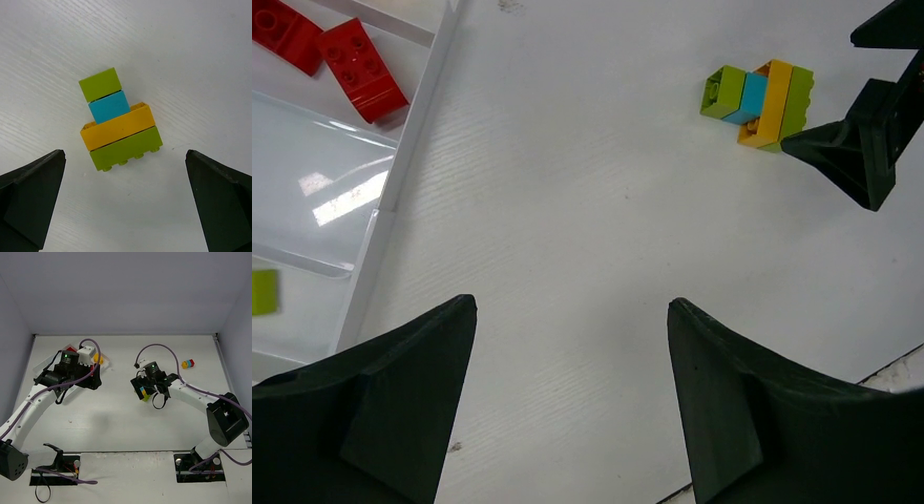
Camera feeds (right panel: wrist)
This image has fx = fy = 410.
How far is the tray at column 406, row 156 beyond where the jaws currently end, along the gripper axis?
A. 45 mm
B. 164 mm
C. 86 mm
B. 164 mm
